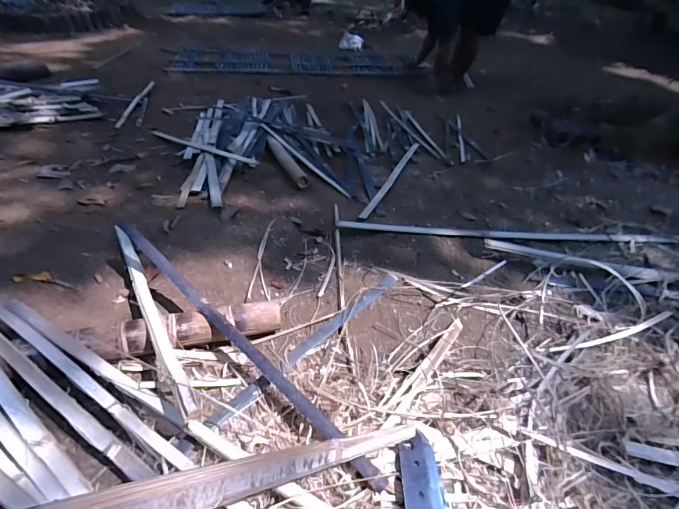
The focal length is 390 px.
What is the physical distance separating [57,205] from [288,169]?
2.947ft

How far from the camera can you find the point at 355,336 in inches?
37.61

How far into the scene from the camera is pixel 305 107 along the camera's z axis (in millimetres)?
2650

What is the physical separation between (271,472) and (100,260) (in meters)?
1.10

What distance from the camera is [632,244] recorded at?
1.43 meters

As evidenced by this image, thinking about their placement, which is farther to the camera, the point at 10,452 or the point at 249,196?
the point at 249,196

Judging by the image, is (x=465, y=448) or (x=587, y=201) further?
(x=587, y=201)

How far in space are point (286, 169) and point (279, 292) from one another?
0.83m

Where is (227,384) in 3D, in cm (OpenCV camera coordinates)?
(-24.0, 27.8, 83.4)

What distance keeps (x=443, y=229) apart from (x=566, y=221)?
0.57 meters

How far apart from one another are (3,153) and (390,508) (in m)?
2.20

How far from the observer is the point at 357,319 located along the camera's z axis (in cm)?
101.6

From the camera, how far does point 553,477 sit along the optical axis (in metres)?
0.71

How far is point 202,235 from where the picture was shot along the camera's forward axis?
1.26m

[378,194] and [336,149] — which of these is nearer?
[378,194]

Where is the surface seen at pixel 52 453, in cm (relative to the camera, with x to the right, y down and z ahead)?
(-48.6, 33.7, 65.9)

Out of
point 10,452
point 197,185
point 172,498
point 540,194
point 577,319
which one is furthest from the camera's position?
point 540,194

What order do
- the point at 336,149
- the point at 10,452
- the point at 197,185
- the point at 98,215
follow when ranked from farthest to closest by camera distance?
the point at 336,149 > the point at 197,185 > the point at 98,215 > the point at 10,452

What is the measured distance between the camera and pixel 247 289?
1084mm

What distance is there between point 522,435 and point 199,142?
1.84 m

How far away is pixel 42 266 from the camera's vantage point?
1.12 metres

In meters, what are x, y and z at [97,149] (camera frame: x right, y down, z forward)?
(-1.188, -0.516, 1.915)

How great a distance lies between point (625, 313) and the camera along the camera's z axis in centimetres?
111.5
